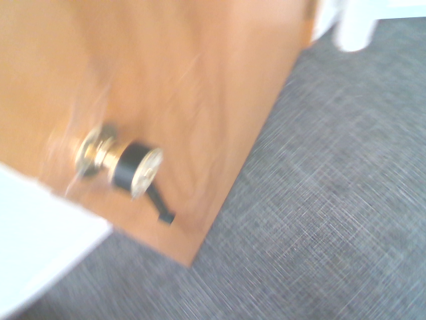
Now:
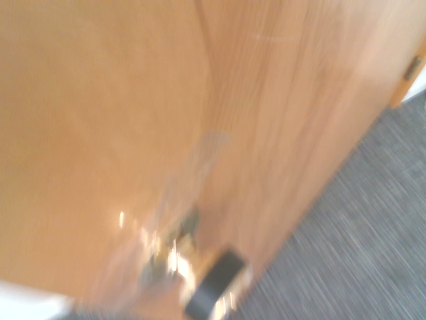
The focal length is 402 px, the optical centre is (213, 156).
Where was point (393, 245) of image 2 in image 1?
[330, 164]
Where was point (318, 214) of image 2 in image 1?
[263, 151]
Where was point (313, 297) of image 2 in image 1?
[270, 222]
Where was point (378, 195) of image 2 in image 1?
[311, 125]
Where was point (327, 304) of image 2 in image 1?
[283, 224]
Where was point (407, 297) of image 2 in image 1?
[348, 205]
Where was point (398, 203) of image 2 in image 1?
[329, 128]
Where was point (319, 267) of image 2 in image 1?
[271, 196]
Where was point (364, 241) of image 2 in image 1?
[305, 165]
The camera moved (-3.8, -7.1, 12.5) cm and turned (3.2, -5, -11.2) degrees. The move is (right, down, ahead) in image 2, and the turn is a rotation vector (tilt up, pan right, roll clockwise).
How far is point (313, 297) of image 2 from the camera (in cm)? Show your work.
In image 1: (270, 222)
Lens distortion: small
Corrected for the turn = (270, 222) rotated by (-3.2, 5, 11.2) degrees = (290, 260)
Shift in y = 260 - 297 = -37 px
Pixels from centre = 260 - 156 = 104 px
Depth = (focal length * move down - pixels from centre * move ahead) / shift = (402 * (-7.1) - 104 * 12.5) / (-37) = (-2854.2 - 1300) / (-37) = -4154.2 / (-37) = 112.3 cm
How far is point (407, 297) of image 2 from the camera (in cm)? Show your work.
In image 1: (348, 205)
Lens distortion: small
Corrected for the turn = (348, 205) rotated by (-3.2, 5, 11.2) degrees = (375, 260)
Shift in y = 260 - 297 = -37 px
Pixels from centre = 260 - 156 = 104 px
Depth = (focal length * move down - pixels from centre * move ahead) / shift = (402 * (-7.1) - 104 * 12.5) / (-37) = (-2854.2 - 1300) / (-37) = -4154.2 / (-37) = 112.3 cm
